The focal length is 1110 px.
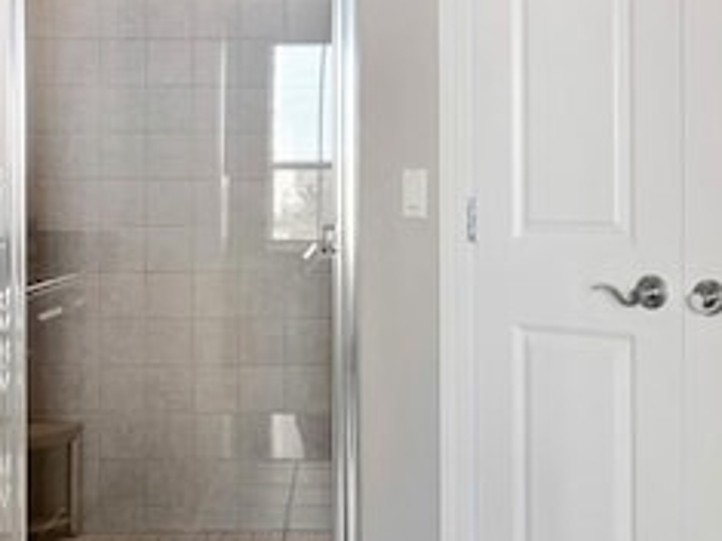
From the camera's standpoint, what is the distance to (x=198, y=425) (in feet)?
10.3

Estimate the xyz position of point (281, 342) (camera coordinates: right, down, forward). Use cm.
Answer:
(-22, 19, 303)

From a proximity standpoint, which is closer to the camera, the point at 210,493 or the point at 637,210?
the point at 637,210

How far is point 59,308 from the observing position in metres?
2.89

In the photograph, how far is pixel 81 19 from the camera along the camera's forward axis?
112 inches

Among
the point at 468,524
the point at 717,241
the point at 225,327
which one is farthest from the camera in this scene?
the point at 225,327

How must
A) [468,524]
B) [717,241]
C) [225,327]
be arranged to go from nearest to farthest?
1. [717,241]
2. [468,524]
3. [225,327]

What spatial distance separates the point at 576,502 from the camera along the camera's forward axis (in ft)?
7.96

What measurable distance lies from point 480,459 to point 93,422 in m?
1.10

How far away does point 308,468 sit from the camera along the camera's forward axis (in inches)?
117

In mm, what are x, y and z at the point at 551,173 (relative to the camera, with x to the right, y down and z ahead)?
(403, -210, 2410)

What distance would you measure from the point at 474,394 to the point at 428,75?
0.74 metres

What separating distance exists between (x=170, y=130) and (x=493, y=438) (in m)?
1.17

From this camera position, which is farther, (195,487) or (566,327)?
(195,487)

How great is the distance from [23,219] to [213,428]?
2.63 feet

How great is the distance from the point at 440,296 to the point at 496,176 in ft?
1.02

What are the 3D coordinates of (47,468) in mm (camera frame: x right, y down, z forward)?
(-833, 523, 2934)

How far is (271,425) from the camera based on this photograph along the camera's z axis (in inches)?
121

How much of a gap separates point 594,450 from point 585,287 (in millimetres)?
340

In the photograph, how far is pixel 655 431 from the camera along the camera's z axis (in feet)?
7.55

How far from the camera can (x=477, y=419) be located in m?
2.57

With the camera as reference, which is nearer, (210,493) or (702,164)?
(702,164)

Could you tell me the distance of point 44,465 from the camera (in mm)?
2925
